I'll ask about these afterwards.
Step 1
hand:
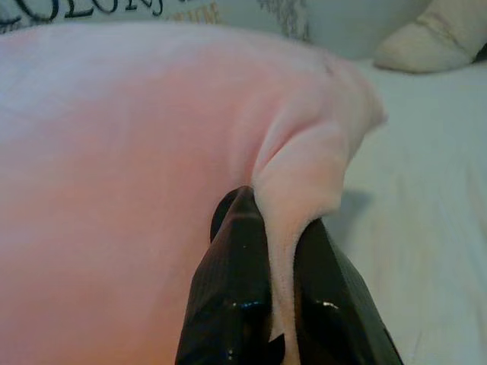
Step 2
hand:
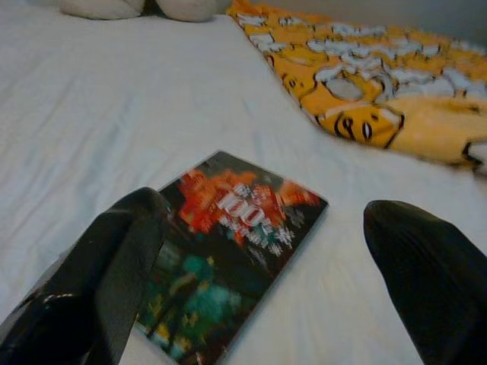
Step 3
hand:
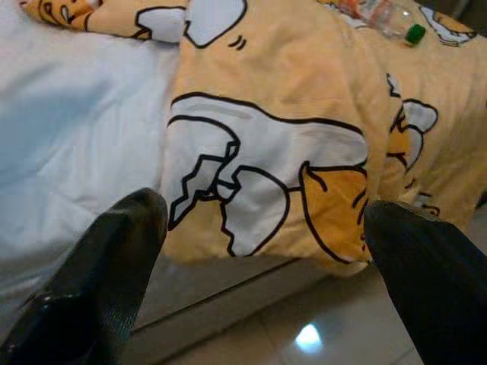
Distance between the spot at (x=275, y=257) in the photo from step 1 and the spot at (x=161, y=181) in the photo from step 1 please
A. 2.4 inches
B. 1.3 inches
A
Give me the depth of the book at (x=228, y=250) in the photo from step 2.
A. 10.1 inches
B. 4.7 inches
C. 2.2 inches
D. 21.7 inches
A
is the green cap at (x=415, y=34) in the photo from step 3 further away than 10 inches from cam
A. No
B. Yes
B
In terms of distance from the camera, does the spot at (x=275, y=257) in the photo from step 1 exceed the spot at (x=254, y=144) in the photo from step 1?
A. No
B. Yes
A
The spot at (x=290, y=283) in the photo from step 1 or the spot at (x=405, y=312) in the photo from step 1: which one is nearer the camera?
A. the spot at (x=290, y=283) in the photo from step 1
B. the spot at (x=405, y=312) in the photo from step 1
A
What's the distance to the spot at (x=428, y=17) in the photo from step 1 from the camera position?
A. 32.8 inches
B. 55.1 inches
A
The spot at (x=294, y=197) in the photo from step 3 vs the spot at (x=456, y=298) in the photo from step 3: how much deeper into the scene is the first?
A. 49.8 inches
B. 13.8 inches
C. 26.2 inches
B
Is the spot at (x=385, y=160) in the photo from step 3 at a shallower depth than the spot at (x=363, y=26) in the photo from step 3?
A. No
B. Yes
B
